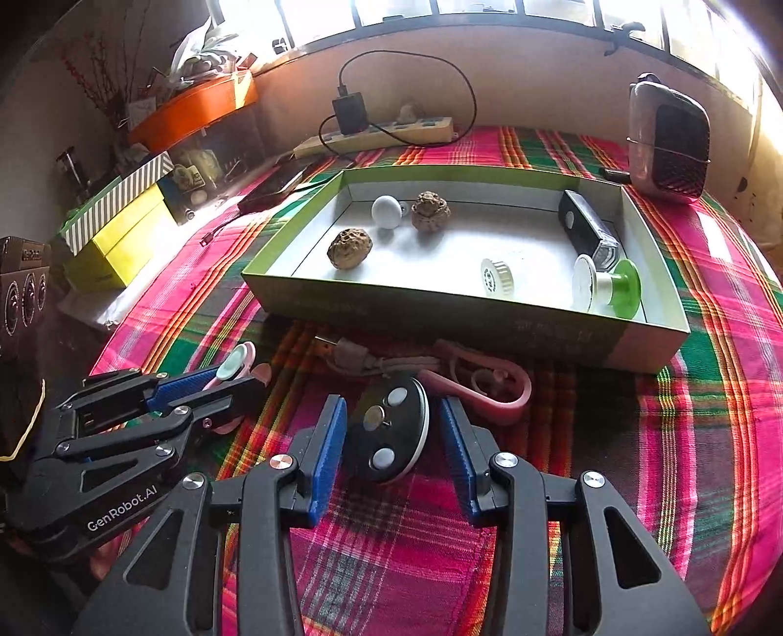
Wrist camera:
Input: Grasp planning: width of the white ball at pixel (387, 211) in cm? Number only.
Output: 2.3
Input: What is the depth value of the white ball at pixel (387, 211) in cm? Number only.
Output: 21.1
